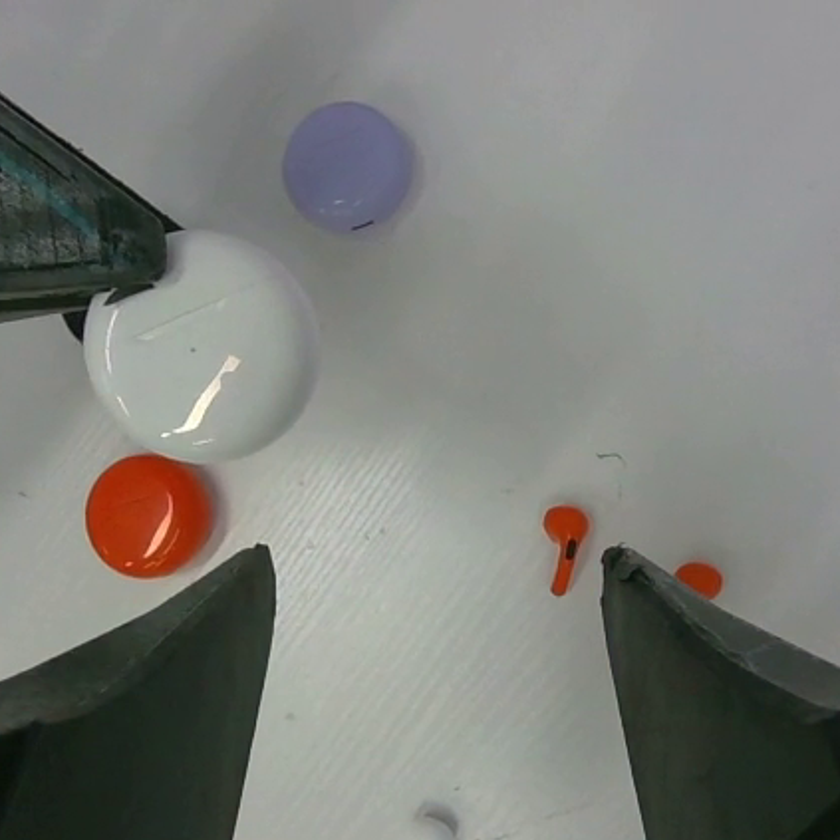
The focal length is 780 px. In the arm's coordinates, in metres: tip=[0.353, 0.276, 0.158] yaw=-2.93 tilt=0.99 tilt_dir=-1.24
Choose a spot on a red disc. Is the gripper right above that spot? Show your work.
Red disc: at (149, 507)
Spot straight below the gripper: (504, 554)
Offset right in the image ≈ -0.134 m
Offset up in the image ≈ 0.018 m
Image right, in the arm's axes = (cos(yaw), sin(yaw)) = (cos(-2.93), sin(-2.93)) = (-0.978, -0.210)
Image up, in the arm's axes = (-sin(yaw), cos(yaw)) = (0.210, -0.978)
Move = offset right · image right + offset up · image up = -0.134 · (-0.978, -0.210) + 0.018 · (0.210, -0.978) = (0.135, 0.011) m
New position = tip + move = (0.353, 0.276) + (0.135, 0.011) = (0.488, 0.287) m
Length of the move = √(0.135² + 0.011²) = 0.135 m
Lined up (within 0.02 m)? 0.135 ≥ 0.02, so no
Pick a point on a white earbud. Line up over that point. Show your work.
White earbud: at (435, 825)
Spot straight below the gripper: (504, 554)
Offset right in the image ≈ -0.026 m
Offset up in the image ≈ -0.101 m
Image right, in the arm's axes = (cos(yaw), sin(yaw)) = (cos(-2.93), sin(-2.93)) = (-0.978, -0.210)
Image up, in the arm's axes = (-sin(yaw), cos(yaw)) = (0.210, -0.978)
Move = offset right · image right + offset up · image up = -0.026 · (-0.978, -0.210) + (-0.101) · (0.210, -0.978) = (0.004, 0.104) m
New position = tip + move = (0.353, 0.276) + (0.004, 0.104) = (0.357, 0.380) m
Length of the move = √(0.004² + 0.104²) = 0.104 m
Lined up already (within 0.02 m)? 0.104 ≥ 0.02, so no
